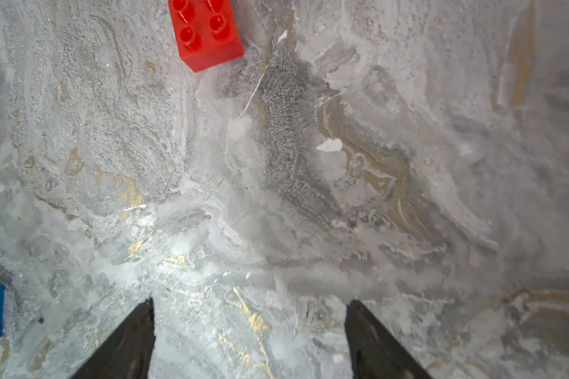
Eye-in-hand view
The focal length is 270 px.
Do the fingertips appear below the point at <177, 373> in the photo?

no

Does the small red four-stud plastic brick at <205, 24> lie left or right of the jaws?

left

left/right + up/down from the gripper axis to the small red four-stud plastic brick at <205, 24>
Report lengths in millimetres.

left by 25 mm; up by 86 mm

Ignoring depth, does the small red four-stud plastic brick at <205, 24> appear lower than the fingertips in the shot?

no

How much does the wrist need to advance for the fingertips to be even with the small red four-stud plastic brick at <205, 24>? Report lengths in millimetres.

93 mm

